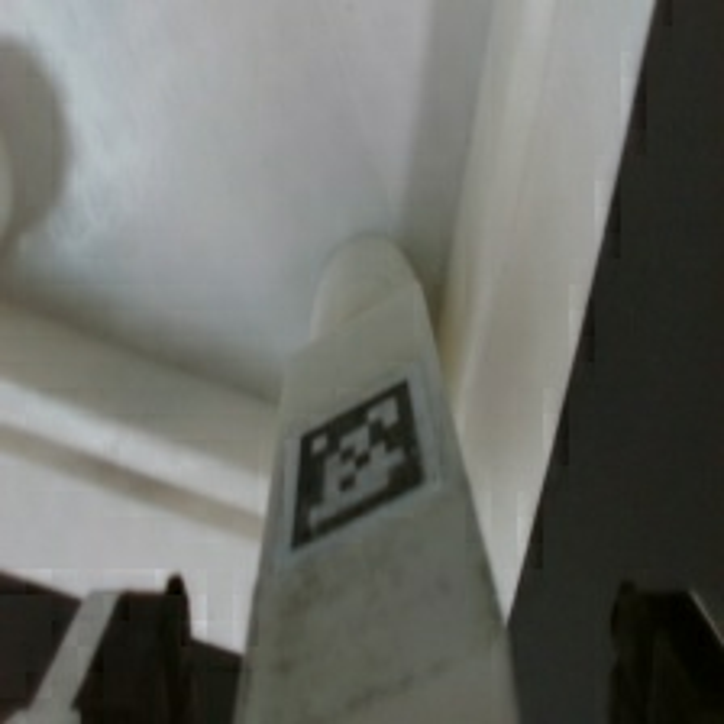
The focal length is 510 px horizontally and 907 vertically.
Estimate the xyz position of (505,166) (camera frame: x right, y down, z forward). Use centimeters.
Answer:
(3.1, -2.4, 11.4)

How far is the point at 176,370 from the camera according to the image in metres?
0.150

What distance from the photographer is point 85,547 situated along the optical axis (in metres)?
0.132

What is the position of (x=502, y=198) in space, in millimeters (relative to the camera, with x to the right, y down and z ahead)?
(31, -20, 115)

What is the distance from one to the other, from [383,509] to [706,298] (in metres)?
0.128

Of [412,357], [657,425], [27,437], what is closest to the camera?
[412,357]

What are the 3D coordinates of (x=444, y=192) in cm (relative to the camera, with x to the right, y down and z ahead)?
(2.1, -2.6, 14.2)

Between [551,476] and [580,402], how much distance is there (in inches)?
0.63

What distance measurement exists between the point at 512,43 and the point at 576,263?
0.032 m

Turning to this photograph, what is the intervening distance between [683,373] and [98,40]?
0.174 meters

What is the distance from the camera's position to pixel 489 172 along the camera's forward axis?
0.115 metres

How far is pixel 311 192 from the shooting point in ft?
0.462

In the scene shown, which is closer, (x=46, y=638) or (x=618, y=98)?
(x=618, y=98)

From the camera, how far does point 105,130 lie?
0.136 meters

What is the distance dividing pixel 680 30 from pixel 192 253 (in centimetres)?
13.6

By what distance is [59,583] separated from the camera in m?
0.133

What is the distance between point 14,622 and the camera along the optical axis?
0.550ft

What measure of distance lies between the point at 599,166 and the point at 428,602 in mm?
80

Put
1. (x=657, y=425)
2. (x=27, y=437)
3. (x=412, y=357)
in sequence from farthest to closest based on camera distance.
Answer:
(x=657, y=425)
(x=27, y=437)
(x=412, y=357)

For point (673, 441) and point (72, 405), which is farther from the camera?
point (673, 441)

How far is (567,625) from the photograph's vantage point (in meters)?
0.174

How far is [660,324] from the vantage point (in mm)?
153
